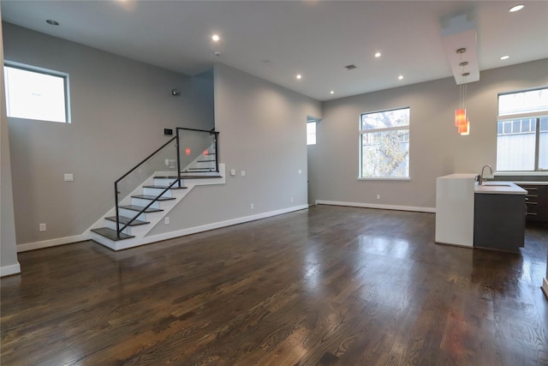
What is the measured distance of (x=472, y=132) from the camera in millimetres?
6137

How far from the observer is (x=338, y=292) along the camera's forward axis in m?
2.43

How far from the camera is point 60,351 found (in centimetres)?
171

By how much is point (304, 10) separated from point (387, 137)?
4968 millimetres

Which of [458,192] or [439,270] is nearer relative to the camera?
[439,270]

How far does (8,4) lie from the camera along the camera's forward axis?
10.8 feet

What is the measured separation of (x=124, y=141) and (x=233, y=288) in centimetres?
398

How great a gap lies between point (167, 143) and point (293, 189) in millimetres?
3760

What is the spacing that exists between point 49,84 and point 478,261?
692 cm

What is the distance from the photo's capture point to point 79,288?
2654mm

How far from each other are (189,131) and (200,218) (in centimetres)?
175

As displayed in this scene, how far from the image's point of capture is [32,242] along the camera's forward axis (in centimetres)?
402

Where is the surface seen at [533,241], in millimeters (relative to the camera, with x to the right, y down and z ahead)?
(4082, 918, 4008)

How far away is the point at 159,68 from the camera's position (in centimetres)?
552

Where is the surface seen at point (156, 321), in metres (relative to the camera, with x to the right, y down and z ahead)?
(-0.94, 1.10, 2.03)

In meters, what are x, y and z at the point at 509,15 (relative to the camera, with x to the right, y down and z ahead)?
(3.47, -2.47, 3.75)

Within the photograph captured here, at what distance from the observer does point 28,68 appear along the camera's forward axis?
404 centimetres

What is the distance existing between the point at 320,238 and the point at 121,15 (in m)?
4.50

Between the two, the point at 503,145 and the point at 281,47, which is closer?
the point at 281,47

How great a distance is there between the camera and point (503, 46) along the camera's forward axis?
4750mm

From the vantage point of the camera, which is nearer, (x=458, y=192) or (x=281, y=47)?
(x=458, y=192)

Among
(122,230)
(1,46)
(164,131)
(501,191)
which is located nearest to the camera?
(1,46)

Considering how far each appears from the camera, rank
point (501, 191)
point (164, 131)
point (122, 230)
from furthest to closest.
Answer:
1. point (164, 131)
2. point (122, 230)
3. point (501, 191)
